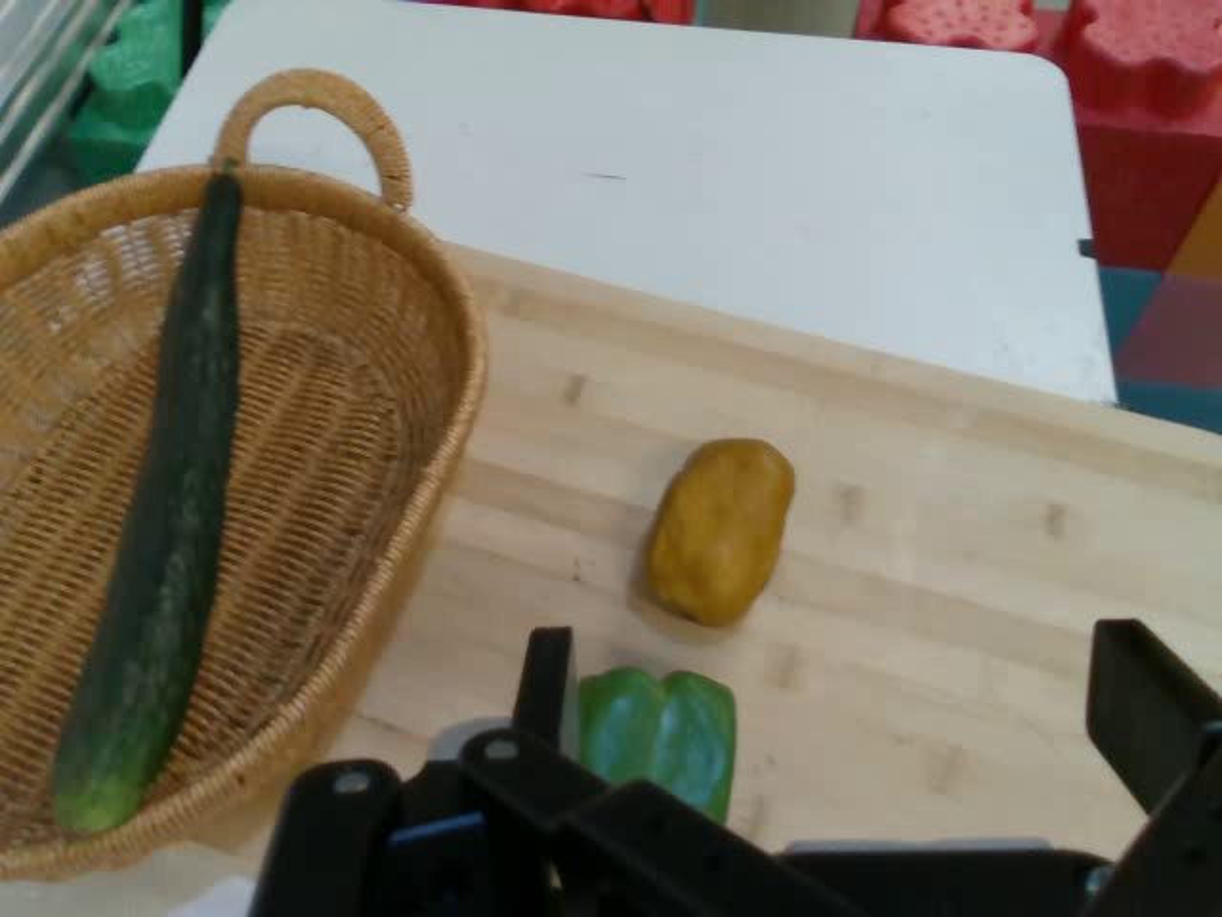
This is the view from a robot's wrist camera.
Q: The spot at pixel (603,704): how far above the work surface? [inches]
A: 2.4
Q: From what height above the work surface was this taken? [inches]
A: 18.1
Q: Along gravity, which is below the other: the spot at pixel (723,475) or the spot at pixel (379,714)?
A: spot at pixel (379,714)
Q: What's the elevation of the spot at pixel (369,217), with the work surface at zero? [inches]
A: 2.9
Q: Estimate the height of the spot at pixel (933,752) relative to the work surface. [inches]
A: 0.0
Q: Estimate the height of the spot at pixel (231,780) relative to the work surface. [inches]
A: 2.4
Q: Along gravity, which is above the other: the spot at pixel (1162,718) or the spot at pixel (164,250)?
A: spot at pixel (1162,718)
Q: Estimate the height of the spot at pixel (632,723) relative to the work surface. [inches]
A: 2.3
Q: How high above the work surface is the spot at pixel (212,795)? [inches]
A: 2.4
